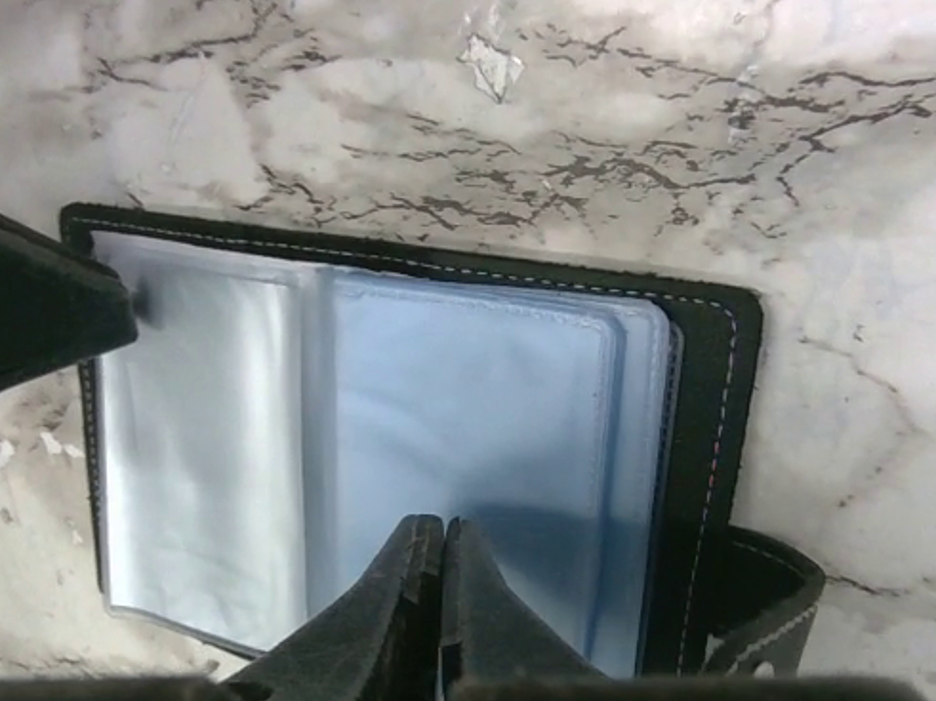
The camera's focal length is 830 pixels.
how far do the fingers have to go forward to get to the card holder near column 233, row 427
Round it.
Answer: 4 cm.
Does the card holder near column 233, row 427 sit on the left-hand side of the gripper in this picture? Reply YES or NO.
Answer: YES.
